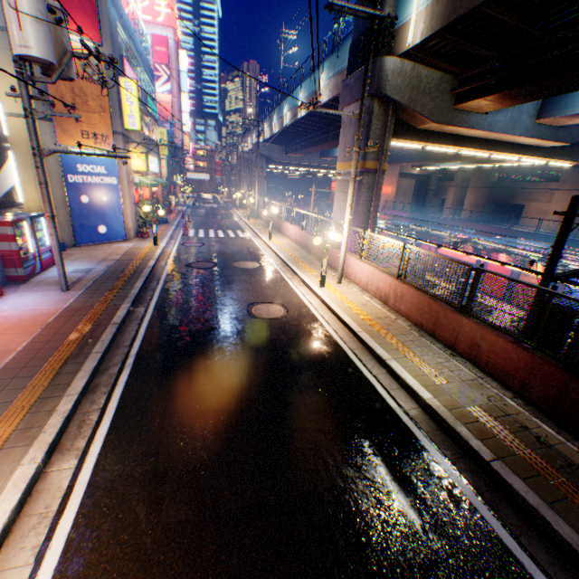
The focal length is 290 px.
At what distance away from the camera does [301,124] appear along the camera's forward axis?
28.3 metres

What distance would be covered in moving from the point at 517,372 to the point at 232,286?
9.14 metres

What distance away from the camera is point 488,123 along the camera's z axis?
14.9 m

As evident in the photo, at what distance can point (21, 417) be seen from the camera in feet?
14.9

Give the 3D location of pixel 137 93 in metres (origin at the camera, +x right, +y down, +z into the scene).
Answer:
(-8.33, -10.71, 15.83)

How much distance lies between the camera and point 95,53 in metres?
7.46

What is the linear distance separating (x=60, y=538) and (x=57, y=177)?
15.5m

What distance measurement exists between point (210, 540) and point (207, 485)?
0.68 m

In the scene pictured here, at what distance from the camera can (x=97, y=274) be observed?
11.2 metres

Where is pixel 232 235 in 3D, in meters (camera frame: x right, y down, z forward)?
(-4.38, -4.17, 22.44)

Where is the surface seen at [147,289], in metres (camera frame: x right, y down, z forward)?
(-5.19, 0.02, 10.54)

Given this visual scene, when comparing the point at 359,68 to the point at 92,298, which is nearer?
the point at 92,298

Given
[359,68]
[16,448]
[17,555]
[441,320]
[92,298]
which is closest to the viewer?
[17,555]

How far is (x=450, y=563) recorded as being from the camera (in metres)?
3.31

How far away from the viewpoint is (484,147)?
16891 mm

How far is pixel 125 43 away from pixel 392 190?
41.4 meters

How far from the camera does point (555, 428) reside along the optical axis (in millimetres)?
5090

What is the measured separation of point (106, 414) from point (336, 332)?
5768 mm

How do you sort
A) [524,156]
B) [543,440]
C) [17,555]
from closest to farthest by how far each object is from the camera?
[17,555], [543,440], [524,156]

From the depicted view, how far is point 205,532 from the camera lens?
3434 millimetres

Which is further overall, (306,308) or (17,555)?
(306,308)

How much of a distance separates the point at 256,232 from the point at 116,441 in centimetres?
1991

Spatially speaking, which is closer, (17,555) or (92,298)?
(17,555)
